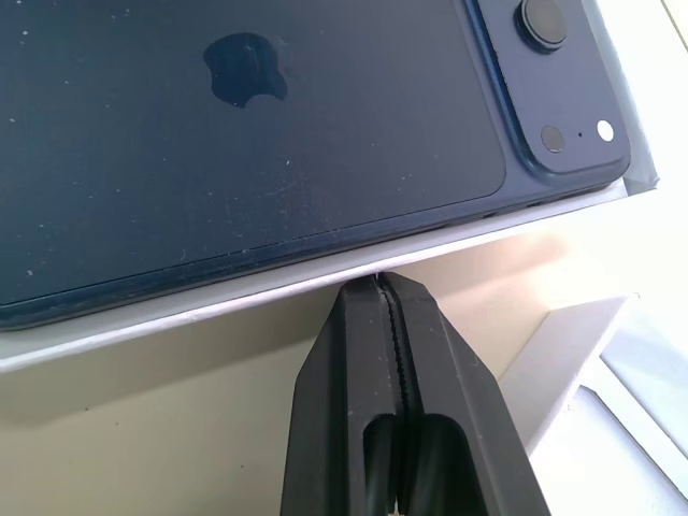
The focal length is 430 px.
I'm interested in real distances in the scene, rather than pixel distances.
(1) How distant is the spot at pixel (38, 144) from the spot at pixel (512, 214)? Tell me briefly.
Solution: About 10.0 cm, straight-line.
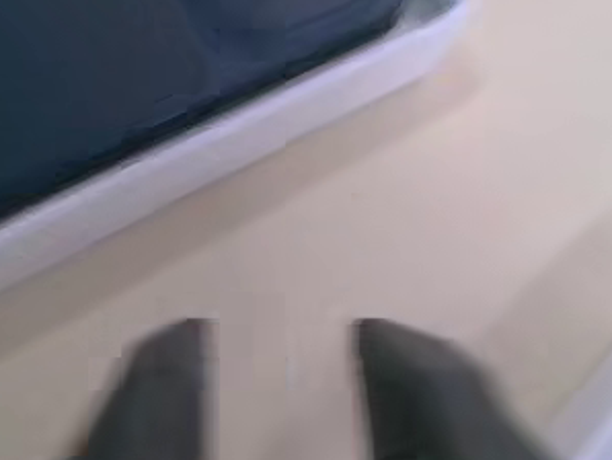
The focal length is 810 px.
(2) How distant is the spot at pixel (270, 116) from the spot at pixel (487, 233)? Tell me briefly.
Solution: About 4.9 cm, straight-line.
